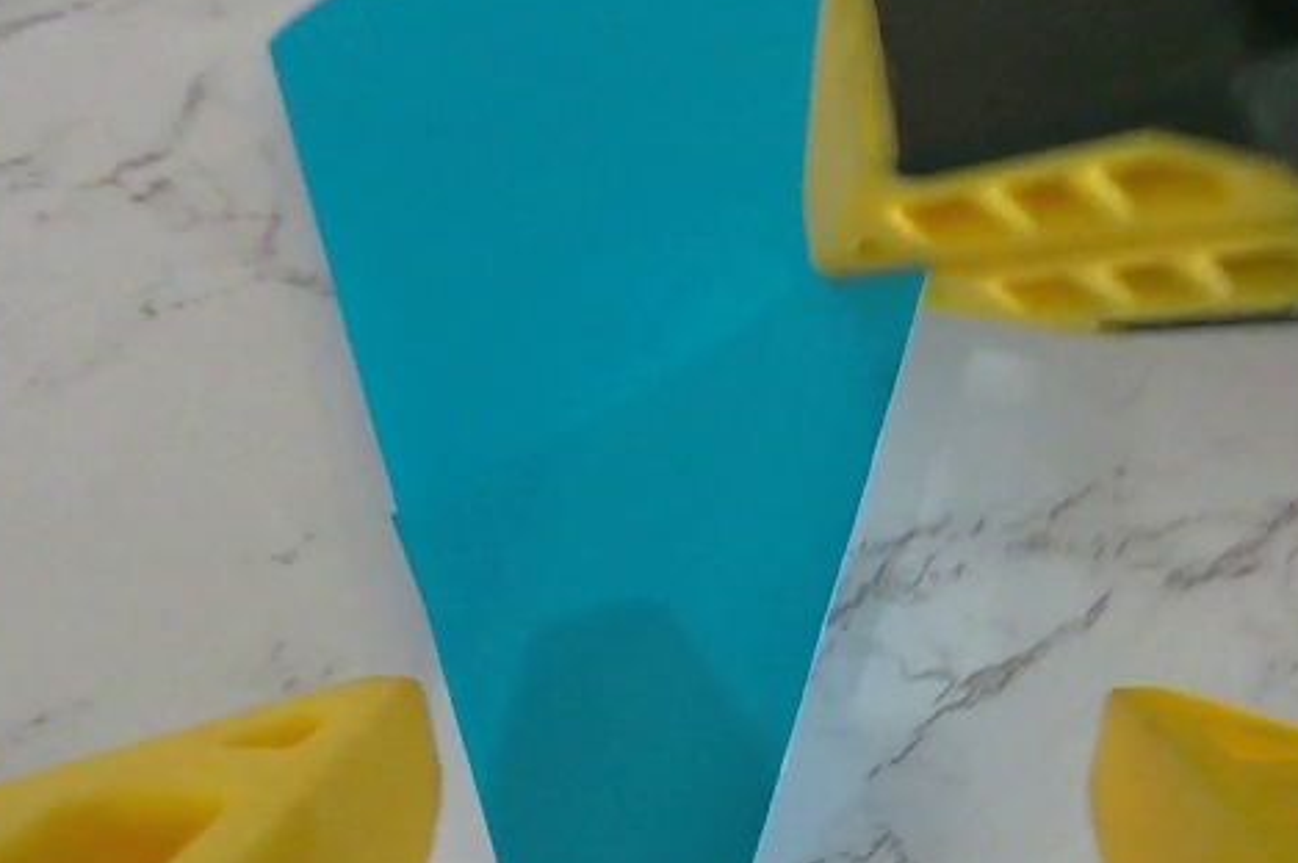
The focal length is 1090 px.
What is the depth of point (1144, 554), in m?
0.172
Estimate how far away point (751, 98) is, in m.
0.188
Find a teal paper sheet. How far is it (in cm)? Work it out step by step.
Position in the image: (626, 396)
Edge pixels: (396, 498), (899, 364)
Size in the image = √((899 - 396)² + (498 - 364)²) = 521 px
Real size ≈ 8.1 cm
Depth = focal length × real size / size in the image = 1090 × 8.1 / 521 = 16.9 cm
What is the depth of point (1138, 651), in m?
0.165
